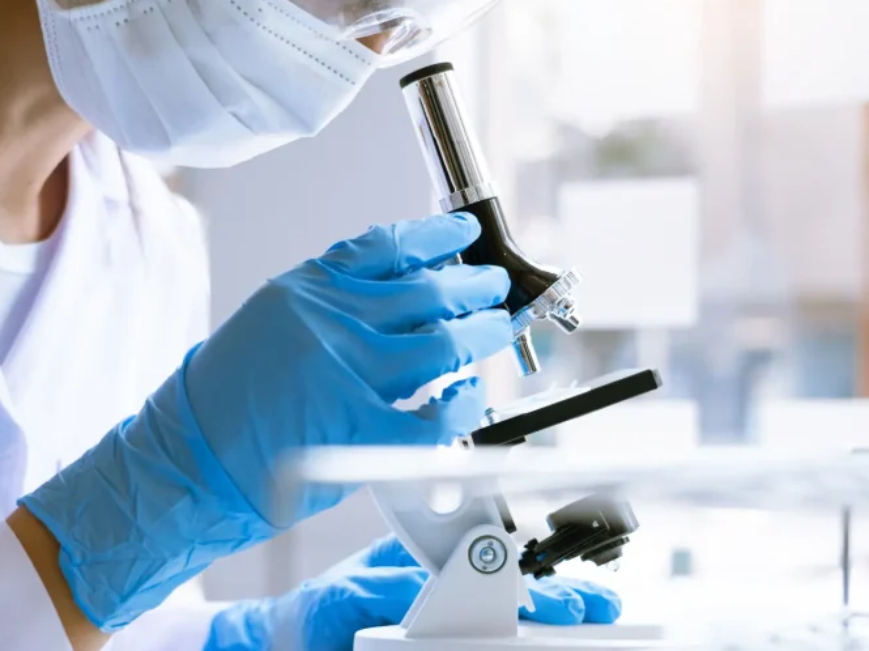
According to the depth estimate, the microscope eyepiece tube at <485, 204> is 27.7 in from the camera.
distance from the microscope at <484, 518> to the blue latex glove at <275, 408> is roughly 3.5 in
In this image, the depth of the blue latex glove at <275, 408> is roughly 25.9 in.
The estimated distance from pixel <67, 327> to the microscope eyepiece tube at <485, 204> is 10.1 in.
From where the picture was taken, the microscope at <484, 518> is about 25.2 in away.
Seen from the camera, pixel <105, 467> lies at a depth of 26.5 in.
